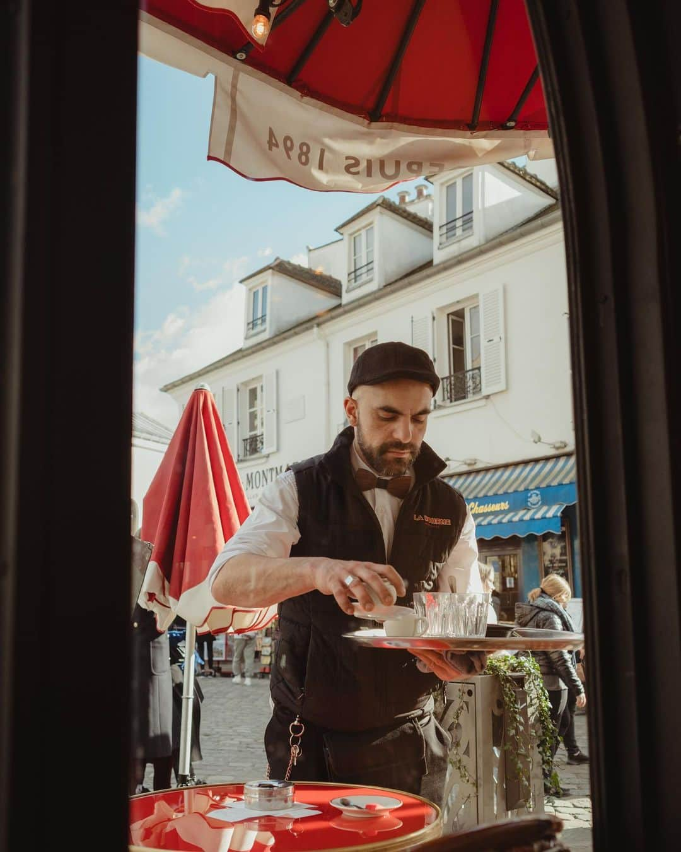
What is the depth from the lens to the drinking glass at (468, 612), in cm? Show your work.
Opposite edges: (468, 593), (468, 638)
Physical size across the line of sight: about 11.0 cm
Apparent size = 638 - 593 = 45 px
Focal length: about 820 px
Depth = focal length * physical size / apparent size = 820 * 11.0 / 45 = 200.4 cm
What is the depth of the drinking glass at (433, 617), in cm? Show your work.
Opposite edges: (431, 592), (431, 636)
Physical size across the line of sight: about 10.9 cm
Apparent size = 636 - 592 = 44 px
Depth = focal length * physical size / apparent size = 820 * 10.9 / 44 = 203.1 cm
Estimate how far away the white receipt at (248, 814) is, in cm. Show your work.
Opposite edges: (206, 814), (317, 807)
Physical size across the line of sight: about 22.8 cm
Apparent size = sqrt((317 - 206)^2 + (814 - 807)^2) = 111 px
Depth = focal length * physical size / apparent size = 820 * 22.8 / 111 = 168.4 cm
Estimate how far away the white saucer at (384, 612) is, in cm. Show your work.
Opposite edges: (353, 612), (415, 614)
Physical size across the line of sight: about 14.3 cm
Apparent size = sqrt((415 - 353)^2 + (614 - 612)^2) = 62 px
Depth = focal length * physical size / apparent size = 820 * 14.3 / 62 = 189.1 cm
